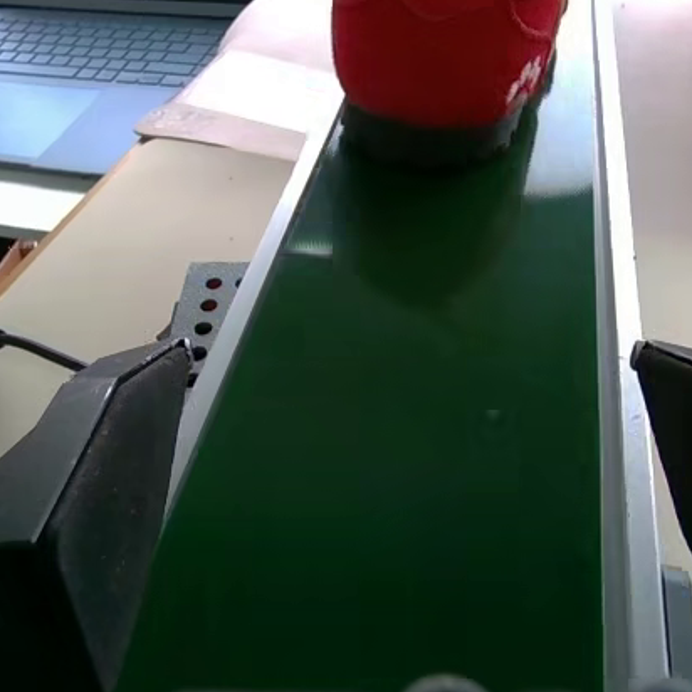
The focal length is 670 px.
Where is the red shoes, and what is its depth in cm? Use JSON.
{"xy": [449, 10], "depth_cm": 15.6}
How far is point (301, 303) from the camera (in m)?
0.155
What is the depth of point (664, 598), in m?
0.109
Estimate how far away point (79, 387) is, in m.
0.077
